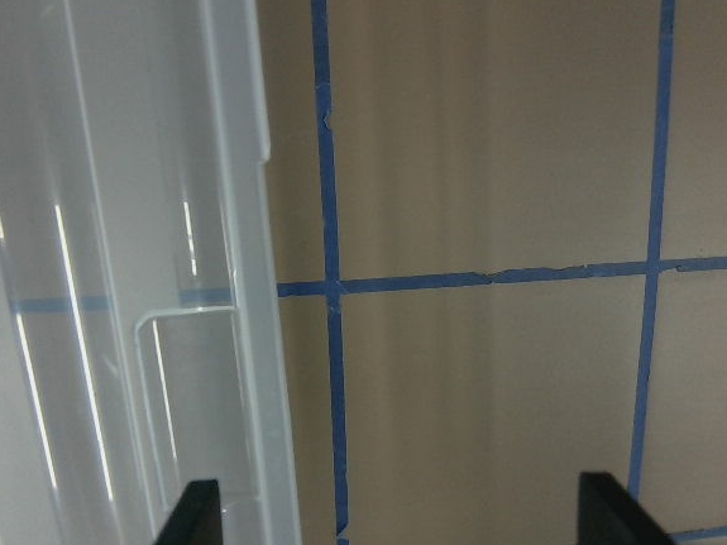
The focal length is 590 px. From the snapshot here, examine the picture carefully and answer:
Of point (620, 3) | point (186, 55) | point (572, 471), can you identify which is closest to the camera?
point (186, 55)

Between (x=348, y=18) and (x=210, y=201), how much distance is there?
0.147 metres

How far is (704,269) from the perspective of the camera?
446 mm

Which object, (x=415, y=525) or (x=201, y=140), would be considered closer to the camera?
(x=201, y=140)

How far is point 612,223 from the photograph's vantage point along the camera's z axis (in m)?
0.428

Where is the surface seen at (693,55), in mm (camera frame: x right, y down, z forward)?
(227, -150, 408)

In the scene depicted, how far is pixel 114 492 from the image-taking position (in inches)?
16.81

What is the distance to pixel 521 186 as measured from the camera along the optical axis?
414 mm

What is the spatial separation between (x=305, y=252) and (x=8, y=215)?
193mm

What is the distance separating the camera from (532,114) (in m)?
0.403

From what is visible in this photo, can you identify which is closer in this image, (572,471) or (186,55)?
(186,55)

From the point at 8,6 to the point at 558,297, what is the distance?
0.408 m

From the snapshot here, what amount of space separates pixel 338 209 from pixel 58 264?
0.189 metres

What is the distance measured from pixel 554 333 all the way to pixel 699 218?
135 mm

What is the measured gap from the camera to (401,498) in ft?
1.505

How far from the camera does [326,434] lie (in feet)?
1.437

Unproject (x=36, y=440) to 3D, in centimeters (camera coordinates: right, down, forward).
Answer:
(-23.2, 11.9, 41.0)

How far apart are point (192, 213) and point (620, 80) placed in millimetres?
303

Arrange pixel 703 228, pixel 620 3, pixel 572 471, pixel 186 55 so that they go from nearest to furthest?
pixel 186 55 → pixel 620 3 → pixel 703 228 → pixel 572 471

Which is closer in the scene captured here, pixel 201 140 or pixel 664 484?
pixel 201 140

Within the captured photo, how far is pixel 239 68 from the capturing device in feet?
1.224

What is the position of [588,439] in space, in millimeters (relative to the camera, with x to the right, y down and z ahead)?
(178, 132, 467)

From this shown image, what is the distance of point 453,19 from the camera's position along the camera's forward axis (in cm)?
38.3
